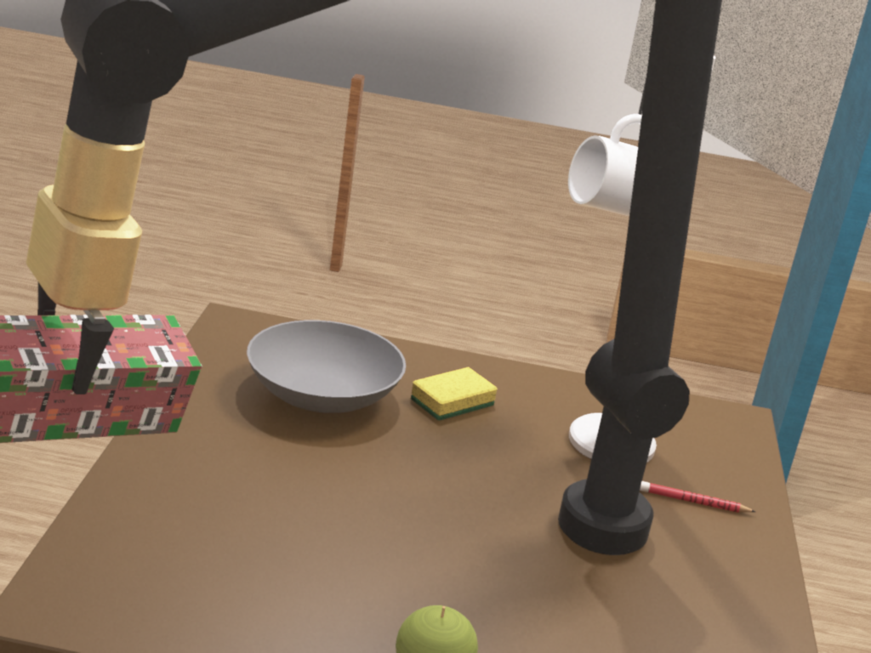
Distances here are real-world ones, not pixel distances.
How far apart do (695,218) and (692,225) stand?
0.081 meters

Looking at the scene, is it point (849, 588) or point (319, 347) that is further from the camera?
point (849, 588)

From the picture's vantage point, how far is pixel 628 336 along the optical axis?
122.0cm

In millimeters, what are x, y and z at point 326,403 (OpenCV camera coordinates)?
(-119, 84, 1423)

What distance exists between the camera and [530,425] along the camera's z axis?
59.71 inches

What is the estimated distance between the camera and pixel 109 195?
923mm

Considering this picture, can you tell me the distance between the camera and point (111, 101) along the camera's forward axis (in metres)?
0.894

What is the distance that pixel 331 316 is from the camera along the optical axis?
379.7 cm

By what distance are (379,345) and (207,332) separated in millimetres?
222

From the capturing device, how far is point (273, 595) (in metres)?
1.179

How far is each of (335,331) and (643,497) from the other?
440mm

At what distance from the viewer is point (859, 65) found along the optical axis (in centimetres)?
291.8

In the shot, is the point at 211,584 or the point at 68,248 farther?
the point at 211,584

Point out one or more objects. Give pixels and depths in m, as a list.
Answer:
- pen (694,497): 1.412 m
- bowl (325,365): 1.560 m

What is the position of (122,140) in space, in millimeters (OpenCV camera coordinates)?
(-219, -130, 910)

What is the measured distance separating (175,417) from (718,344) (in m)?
2.968

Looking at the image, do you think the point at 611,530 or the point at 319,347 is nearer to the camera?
the point at 611,530

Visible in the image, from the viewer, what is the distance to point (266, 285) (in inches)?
154.49
